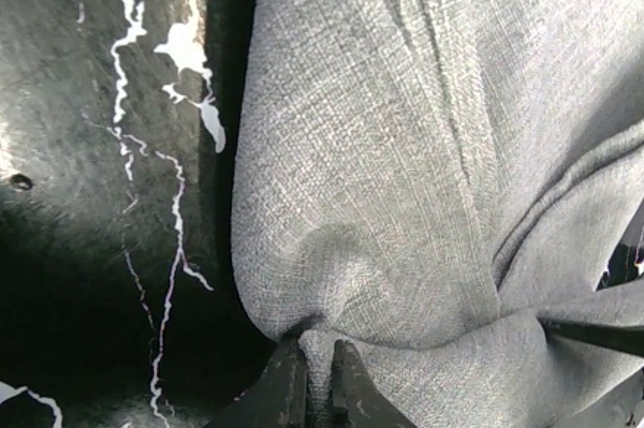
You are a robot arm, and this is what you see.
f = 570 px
Compute the lateral displacement of the cloth seen at <474, 93> from the center of the fingertips. Round it. -> Right by 5 cm.
